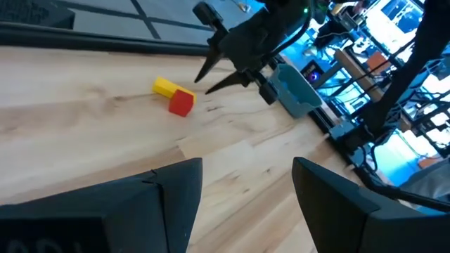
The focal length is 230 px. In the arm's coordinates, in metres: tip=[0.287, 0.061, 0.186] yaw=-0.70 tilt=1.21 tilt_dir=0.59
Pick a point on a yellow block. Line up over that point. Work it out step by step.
Yellow block: at (164, 87)
Where the gripper would land: below the image
Offset right in the image: about -0.015 m
Offset up in the image: about 0.250 m
Image right, in the arm's axes = (cos(yaw), sin(yaw)) = (cos(-0.70), sin(-0.70)) = (0.765, -0.644)
Image up, in the arm's axes = (-sin(yaw), cos(yaw)) = (0.644, 0.765)
Move = offset right * image right + offset up * image up = -0.015 * (0.765, -0.644) + 0.250 * (0.644, 0.765) = (0.150, 0.201) m
Target = tip + move = (0.287, 0.061) + (0.150, 0.201) = (0.437, 0.262) m
Length of the move = sqrt(0.150^2 + 0.201^2) = 0.251 m
Lined up before the move (within 0.02 m)? 0.251 >= 0.02, so no
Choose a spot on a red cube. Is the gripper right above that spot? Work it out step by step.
Red cube: at (181, 100)
Where the gripper would land: below the image
Offset right in the image: about 0.014 m
Offset up in the image: about 0.225 m
Image right, in the arm's axes = (cos(yaw), sin(yaw)) = (cos(-0.70), sin(-0.70)) = (0.765, -0.644)
Image up, in the arm's axes = (-sin(yaw), cos(yaw)) = (0.644, 0.765)
Move = offset right * image right + offset up * image up = 0.014 * (0.765, -0.644) + 0.225 * (0.644, 0.765) = (0.156, 0.163) m
Target = tip + move = (0.287, 0.061) + (0.156, 0.163) = (0.443, 0.224) m
Length of the move = sqrt(0.156^2 + 0.163^2) = 0.226 m
Lined up (within 0.02 m)? 0.226 >= 0.02, so no
